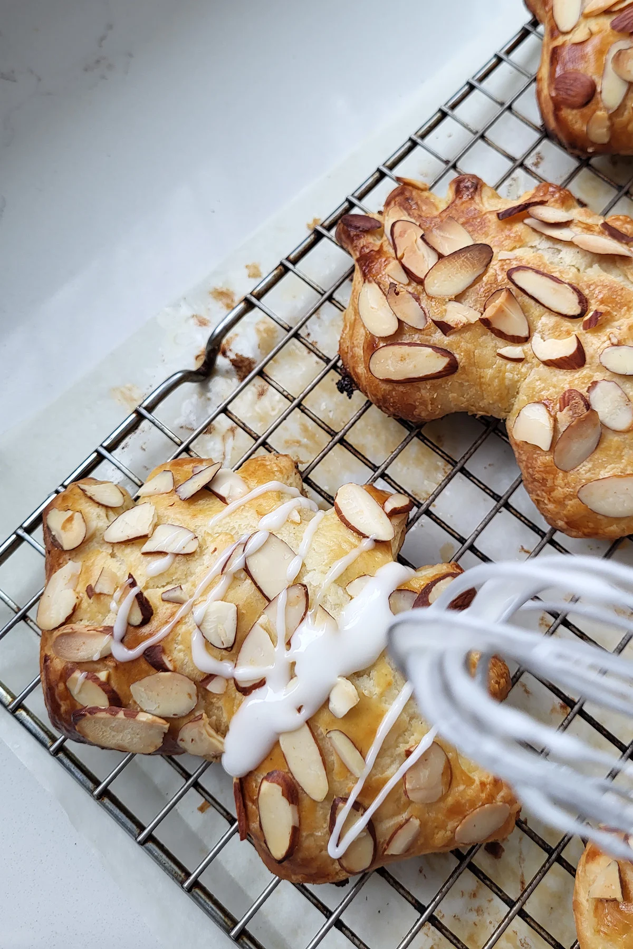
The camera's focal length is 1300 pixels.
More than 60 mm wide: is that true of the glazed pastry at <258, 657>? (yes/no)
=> Yes.
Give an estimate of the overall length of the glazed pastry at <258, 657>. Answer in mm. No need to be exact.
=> 125 mm.
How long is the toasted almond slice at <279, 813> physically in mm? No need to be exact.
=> 20 mm.
